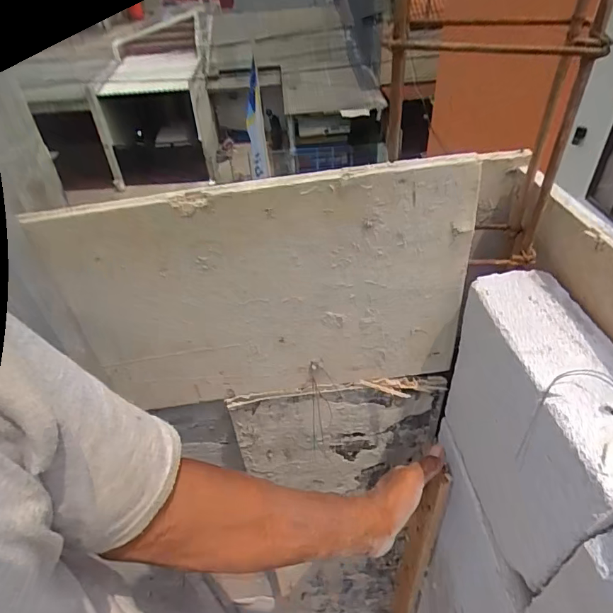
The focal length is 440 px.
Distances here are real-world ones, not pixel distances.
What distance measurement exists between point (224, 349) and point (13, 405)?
0.24 meters

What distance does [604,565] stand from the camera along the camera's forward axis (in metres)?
0.26

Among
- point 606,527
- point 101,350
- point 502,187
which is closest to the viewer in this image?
point 606,527

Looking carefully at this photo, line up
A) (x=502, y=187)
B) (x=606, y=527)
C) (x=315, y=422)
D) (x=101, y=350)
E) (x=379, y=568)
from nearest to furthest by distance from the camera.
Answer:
(x=606, y=527), (x=101, y=350), (x=502, y=187), (x=315, y=422), (x=379, y=568)

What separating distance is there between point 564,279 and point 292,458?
14.75 inches

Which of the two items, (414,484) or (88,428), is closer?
(88,428)

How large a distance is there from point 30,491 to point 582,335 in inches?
14.84

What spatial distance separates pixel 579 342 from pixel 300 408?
0.939 ft

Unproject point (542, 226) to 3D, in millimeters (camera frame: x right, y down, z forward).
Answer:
(204, -69, 385)

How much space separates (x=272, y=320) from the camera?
42.1 centimetres

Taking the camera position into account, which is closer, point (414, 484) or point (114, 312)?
point (114, 312)

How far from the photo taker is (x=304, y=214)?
352mm

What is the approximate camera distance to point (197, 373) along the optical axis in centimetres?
46.2

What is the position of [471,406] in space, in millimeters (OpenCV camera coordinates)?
(177, 108, 479)

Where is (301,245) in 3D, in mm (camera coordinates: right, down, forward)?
(-4, -51, 371)

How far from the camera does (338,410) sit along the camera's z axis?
0.52 metres

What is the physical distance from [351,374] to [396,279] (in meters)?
0.13

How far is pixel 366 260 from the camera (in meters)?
0.39

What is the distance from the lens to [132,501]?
31.6 centimetres

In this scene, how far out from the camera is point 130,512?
0.32m

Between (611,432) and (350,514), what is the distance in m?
0.24

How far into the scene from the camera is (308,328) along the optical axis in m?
0.43

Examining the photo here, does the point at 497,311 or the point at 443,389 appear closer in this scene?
the point at 497,311
